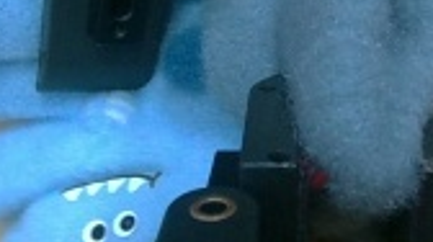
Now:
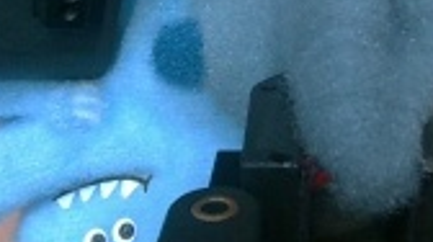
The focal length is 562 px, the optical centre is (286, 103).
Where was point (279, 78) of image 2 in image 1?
moved
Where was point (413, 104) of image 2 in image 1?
moved
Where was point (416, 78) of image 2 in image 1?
moved
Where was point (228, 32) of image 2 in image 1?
moved
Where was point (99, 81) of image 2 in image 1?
moved
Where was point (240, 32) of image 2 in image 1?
moved
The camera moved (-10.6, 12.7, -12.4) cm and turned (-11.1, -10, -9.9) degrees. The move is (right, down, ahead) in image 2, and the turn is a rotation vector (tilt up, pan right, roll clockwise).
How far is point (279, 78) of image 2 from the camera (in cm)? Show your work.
Match in image 1: it moved, so can't triangulate
Estimated depth: about 9.5 cm
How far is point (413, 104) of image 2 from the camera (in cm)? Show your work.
Match in image 1: it moved, so can't triangulate
Estimated depth: about 8.3 cm
